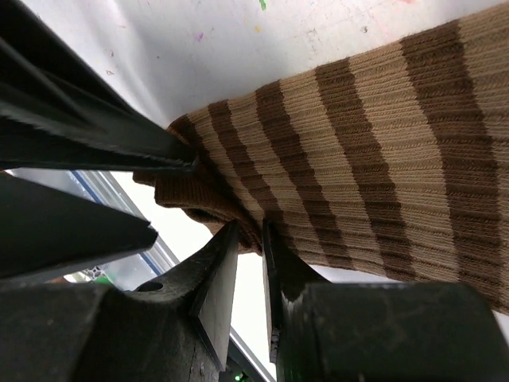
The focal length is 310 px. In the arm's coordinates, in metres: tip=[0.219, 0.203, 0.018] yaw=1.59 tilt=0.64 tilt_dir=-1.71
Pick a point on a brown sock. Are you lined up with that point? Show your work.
Brown sock: pixel (371, 154)
Going straight down, the gripper lands at: (249, 228)
Gap right in the image ≈ 0.044 m
Gap up in the image ≈ 0.063 m
Image right, in the arm's axes = (cos(yaw), sin(yaw)) = (cos(1.59), sin(1.59)) = (-0.019, 1.000)
Image up, in the arm's axes = (-sin(yaw), cos(yaw)) = (-1.000, -0.019)
Move = gap right × image right + gap up × image up = 0.044 × (-0.019, 1.000) + 0.063 × (-1.000, -0.019) = (-0.064, 0.043) m
Goal = tip + move = (0.219, 0.203) + (-0.064, 0.043) = (0.155, 0.246) m
Length of the move = √((-0.064)² + 0.043²) = 0.077 m
Lined up (within 0.02 m)? 0.077 ≥ 0.02, so no
